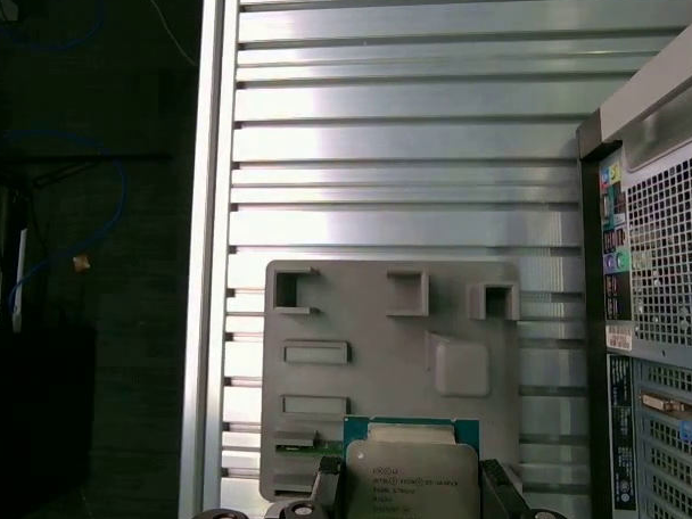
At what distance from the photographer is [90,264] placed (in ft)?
4.131

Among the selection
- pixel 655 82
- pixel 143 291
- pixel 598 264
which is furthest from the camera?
pixel 143 291

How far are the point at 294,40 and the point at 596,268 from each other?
336 mm

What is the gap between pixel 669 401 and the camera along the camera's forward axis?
0.307 meters

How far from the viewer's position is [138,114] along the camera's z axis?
1293 mm

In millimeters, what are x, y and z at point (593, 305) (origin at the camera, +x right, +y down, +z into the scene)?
(199, 37, 364)

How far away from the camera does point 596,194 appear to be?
37.2 cm

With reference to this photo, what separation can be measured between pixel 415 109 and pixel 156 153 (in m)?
1.075

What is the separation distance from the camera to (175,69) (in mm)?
1303

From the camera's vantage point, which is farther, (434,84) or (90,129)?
(90,129)

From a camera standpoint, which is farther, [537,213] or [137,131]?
[137,131]

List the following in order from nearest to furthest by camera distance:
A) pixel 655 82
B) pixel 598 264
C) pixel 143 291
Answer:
pixel 655 82 → pixel 598 264 → pixel 143 291

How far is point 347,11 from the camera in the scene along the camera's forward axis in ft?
1.382

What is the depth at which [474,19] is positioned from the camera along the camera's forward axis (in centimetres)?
41.0

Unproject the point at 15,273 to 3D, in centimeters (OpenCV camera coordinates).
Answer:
(-94.0, 4.0, 125.2)

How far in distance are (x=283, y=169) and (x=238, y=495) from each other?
0.966 feet

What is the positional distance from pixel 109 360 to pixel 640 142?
51.61 inches

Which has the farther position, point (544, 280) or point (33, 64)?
point (33, 64)

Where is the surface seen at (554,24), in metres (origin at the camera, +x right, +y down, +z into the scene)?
(0.187, -0.210, 0.404)

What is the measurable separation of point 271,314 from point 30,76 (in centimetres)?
142.0

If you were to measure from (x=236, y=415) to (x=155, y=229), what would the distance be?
0.994 m

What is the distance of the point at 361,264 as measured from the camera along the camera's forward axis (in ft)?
1.294

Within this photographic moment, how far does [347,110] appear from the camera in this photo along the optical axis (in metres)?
0.414
